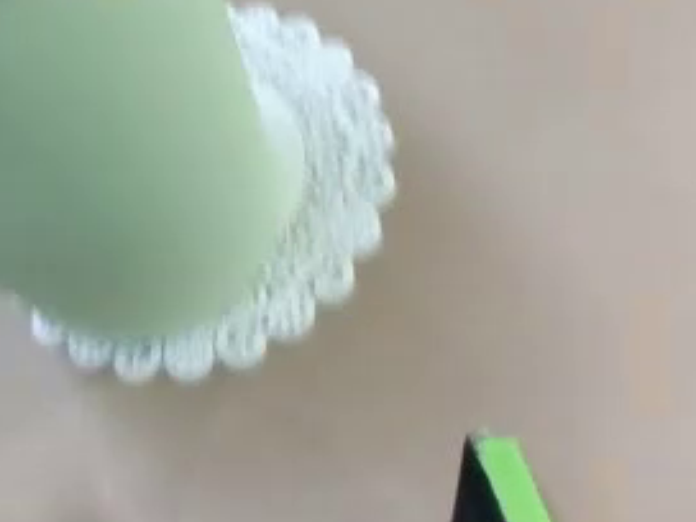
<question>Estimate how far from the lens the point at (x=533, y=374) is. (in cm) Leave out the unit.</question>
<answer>18</answer>
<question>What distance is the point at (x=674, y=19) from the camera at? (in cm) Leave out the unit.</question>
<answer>20</answer>
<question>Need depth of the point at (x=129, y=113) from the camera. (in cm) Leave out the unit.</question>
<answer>12</answer>
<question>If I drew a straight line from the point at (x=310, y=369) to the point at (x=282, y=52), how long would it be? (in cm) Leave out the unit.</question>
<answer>8</answer>
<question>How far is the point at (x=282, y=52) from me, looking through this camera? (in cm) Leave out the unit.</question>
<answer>22</answer>
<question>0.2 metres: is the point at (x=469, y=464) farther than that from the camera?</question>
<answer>No</answer>
